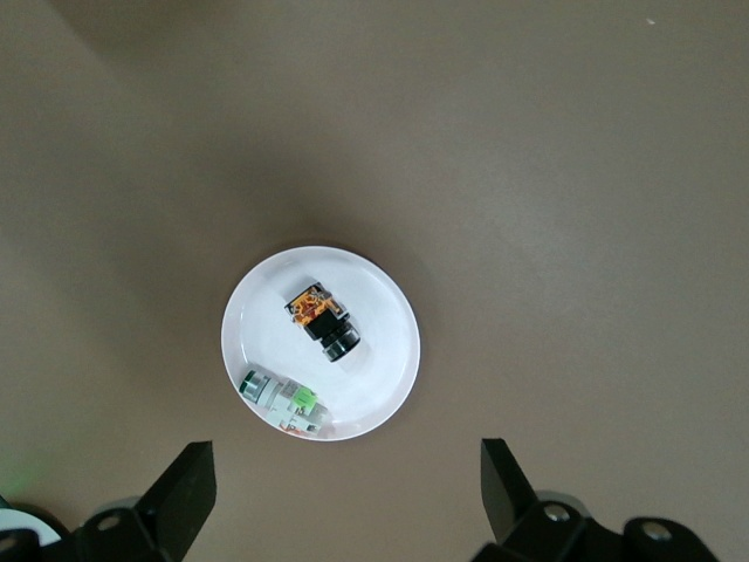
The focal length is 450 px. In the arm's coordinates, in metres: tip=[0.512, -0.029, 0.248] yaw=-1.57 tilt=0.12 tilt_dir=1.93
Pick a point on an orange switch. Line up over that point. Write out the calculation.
Orange switch: at (320, 320)
Where the gripper would land: (394, 305)
Error right in the picture: about -0.063 m
Error up in the picture: about -0.009 m
Picture right, in the arm's axes = (cos(yaw), sin(yaw)) = (cos(-1.57), sin(-1.57)) = (0.001, -1.000)
Picture up, in the arm's axes = (-sin(yaw), cos(yaw)) = (1.000, 0.001)
Move = error right * picture right + error up * picture up = -0.063 * (0.001, -1.000) + (-0.009) * (1.000, 0.001) = (-0.009, 0.063) m
Goal = tip + move = (0.512, -0.029) + (-0.009, 0.063) = (0.503, 0.034) m
Distance to move = sqrt((-0.009)^2 + 0.063^2) = 0.064 m
Lined up before moving (within 0.02 m)? 0.064 >= 0.02, so no
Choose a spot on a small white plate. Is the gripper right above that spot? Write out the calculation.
Small white plate: at (379, 315)
Where the gripper would land: (394, 305)
Error right in the picture: about -0.014 m
Error up in the picture: about -0.010 m
Picture right, in the arm's axes = (cos(yaw), sin(yaw)) = (cos(-1.57), sin(-1.57)) = (0.001, -1.000)
Picture up, in the arm's axes = (-sin(yaw), cos(yaw)) = (1.000, 0.001)
Move = error right * picture right + error up * picture up = -0.014 * (0.001, -1.000) + (-0.010) * (1.000, 0.001) = (-0.010, 0.014) m
Goal = tip + move = (0.512, -0.029) + (-0.010, 0.014) = (0.502, -0.015) m
Distance to move = sqrt((-0.010)^2 + 0.014^2) = 0.017 m
Lined up (within 0.02 m)? 0.017 < 0.02, so yes
